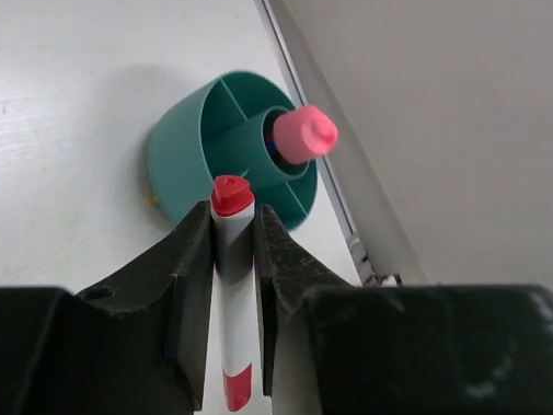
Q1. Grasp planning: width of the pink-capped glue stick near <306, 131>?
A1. About 48mm.

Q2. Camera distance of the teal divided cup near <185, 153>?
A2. About 334mm.

